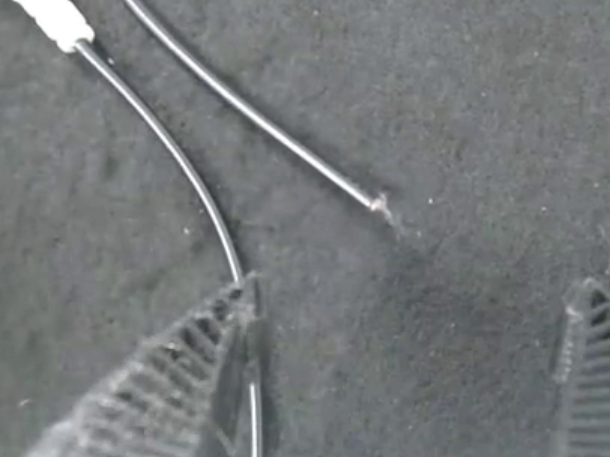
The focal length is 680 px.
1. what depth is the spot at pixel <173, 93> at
168mm.
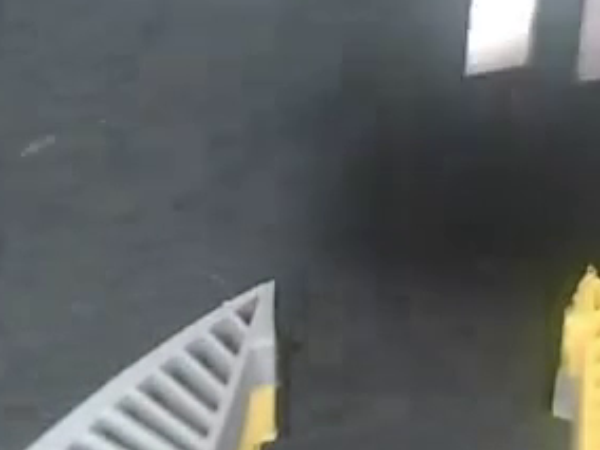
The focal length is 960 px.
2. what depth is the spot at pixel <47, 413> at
151mm.
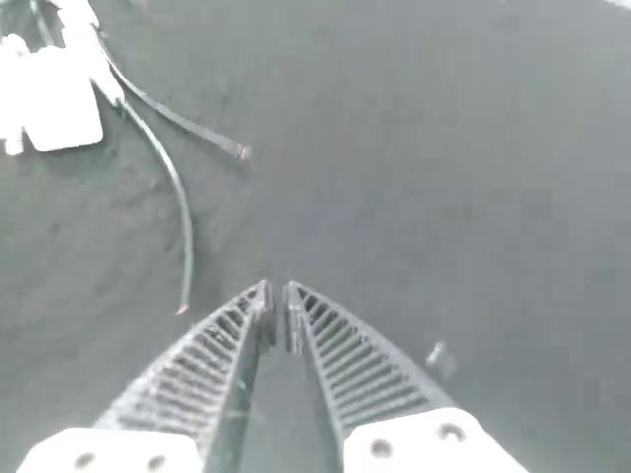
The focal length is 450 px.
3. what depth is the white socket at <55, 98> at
203mm.
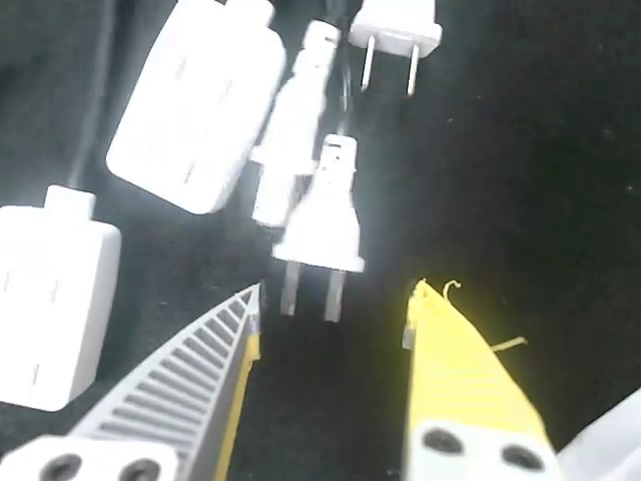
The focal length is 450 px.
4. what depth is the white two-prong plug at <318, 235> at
123mm.
